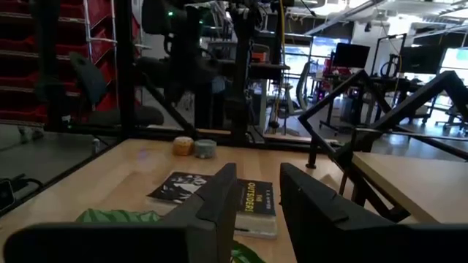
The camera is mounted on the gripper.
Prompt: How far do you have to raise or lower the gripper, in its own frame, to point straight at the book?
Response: 197 mm down

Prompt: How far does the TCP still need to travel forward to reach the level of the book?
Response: about 203 mm

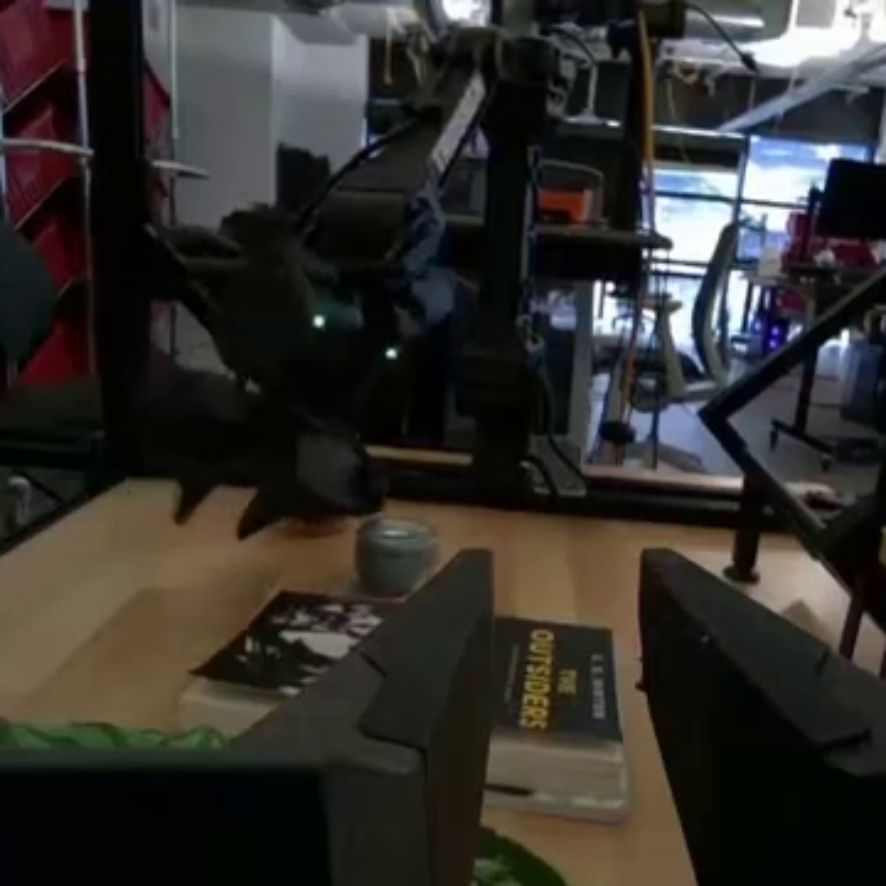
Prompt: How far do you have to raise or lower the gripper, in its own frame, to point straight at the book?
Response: 204 mm down

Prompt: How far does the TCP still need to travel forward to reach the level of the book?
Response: about 198 mm

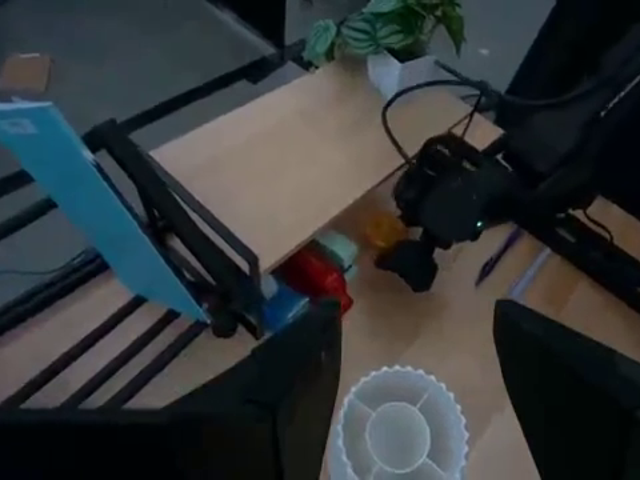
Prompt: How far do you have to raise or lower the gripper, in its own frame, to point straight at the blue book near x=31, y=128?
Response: 28 mm up

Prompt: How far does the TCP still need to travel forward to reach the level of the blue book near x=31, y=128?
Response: about 227 mm

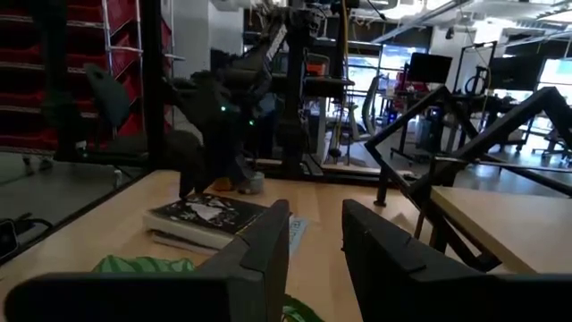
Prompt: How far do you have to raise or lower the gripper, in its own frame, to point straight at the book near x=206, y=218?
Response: 186 mm down

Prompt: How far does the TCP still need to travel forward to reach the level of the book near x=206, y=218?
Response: about 301 mm

